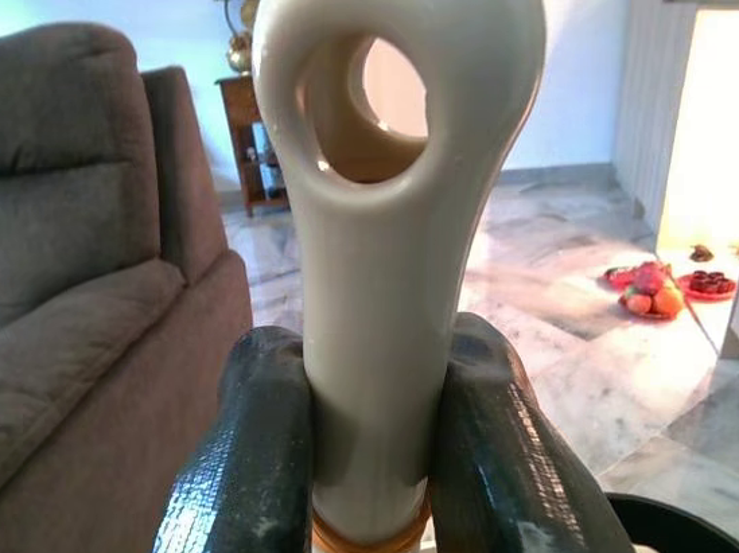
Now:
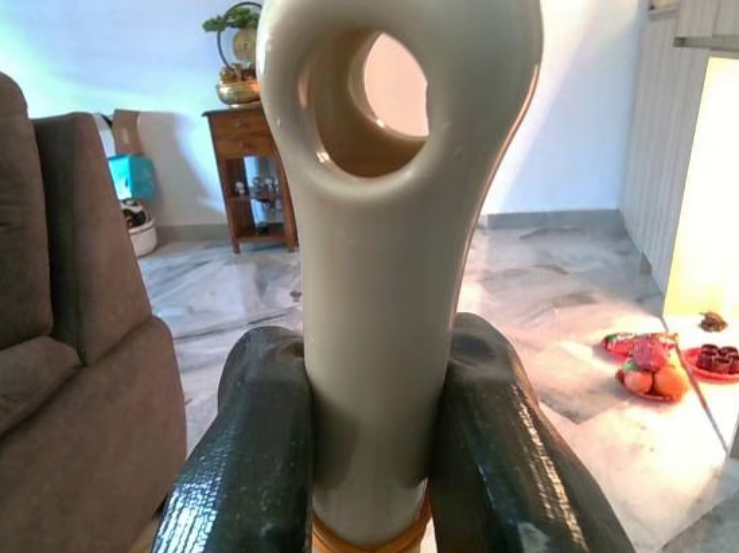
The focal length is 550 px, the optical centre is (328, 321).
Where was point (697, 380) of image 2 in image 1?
[690, 300]
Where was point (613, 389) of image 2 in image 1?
[616, 313]
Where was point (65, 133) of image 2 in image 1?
[165, 84]
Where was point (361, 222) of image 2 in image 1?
on the gripper
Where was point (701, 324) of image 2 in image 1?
[692, 256]
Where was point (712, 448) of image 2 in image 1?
[705, 352]
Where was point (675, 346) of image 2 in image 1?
[669, 274]
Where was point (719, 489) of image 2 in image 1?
[712, 382]
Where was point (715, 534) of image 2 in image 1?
[710, 414]
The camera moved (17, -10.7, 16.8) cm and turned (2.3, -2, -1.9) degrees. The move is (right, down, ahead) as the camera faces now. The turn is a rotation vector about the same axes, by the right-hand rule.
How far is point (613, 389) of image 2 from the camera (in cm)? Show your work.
In image 1: (616, 313)
Lens distortion: small
Corrected for the turn = (616, 313) rotated by (-2.3, 2, 1.9) degrees = (641, 345)
Disparity in y = 345 − 389 = -44 px
Pixels from centre = 345 − 321 = 24 px
Depth = (focal length × move down − pixels from centre × move ahead) ÷ disparity = (550 × (-10.7) − 24 × 16.8) ÷ (-44) = (-5885 − 403.2) ÷ (-44) = -6288.2 ÷ (-44) = 142.9 cm
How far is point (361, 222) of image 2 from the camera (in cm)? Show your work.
In image 1: it moves with the camera, so can't triangulate
Depth by eye ≈ 6.2 cm
